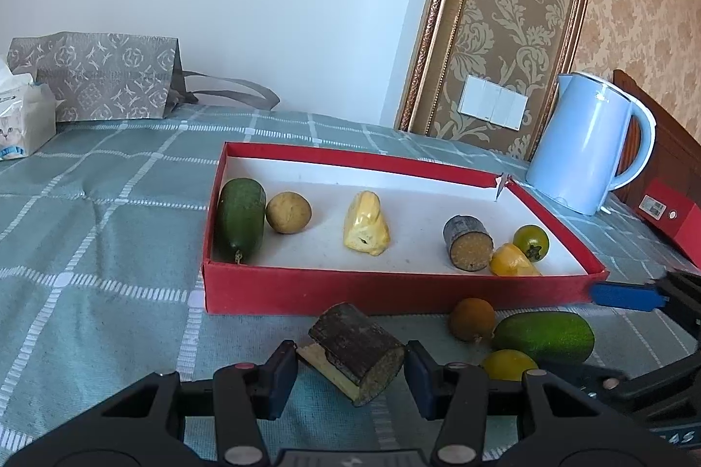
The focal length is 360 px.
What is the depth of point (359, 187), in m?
0.356
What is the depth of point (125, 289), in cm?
17.9
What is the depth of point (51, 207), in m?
0.221
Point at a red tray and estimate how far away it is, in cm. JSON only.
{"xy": [394, 290], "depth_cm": 19.8}
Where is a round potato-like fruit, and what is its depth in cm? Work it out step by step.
Pixel: (288, 212)
Edges: (272, 197), (304, 229)
Size in the image = √((304 - 272)² + (229 - 197)²) = 45 px
Physical size ≈ 3.2 cm
Distance = focal length · physical size / size in the image = 360 · 3.2 / 45 = 25.6 cm
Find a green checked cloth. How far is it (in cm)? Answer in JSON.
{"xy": [87, 254], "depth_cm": 19.1}
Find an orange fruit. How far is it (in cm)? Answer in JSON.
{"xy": [472, 320], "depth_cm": 20.0}
